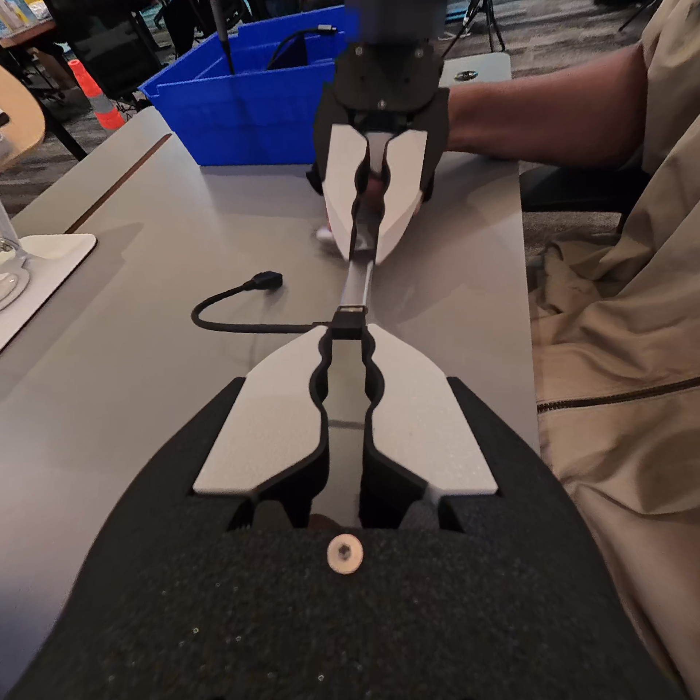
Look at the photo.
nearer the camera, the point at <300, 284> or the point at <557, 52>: the point at <300, 284>
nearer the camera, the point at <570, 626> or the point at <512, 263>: the point at <570, 626>
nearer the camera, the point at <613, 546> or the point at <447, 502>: the point at <447, 502>
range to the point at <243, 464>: 0.068 meters
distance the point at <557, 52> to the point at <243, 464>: 3.259 meters
